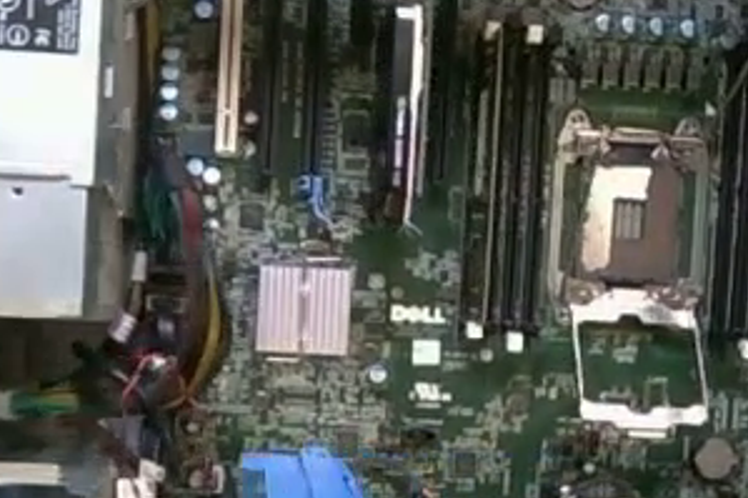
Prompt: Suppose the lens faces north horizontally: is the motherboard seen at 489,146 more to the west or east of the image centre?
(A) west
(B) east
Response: (B) east

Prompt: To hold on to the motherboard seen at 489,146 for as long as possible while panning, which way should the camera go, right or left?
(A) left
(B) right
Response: (B) right

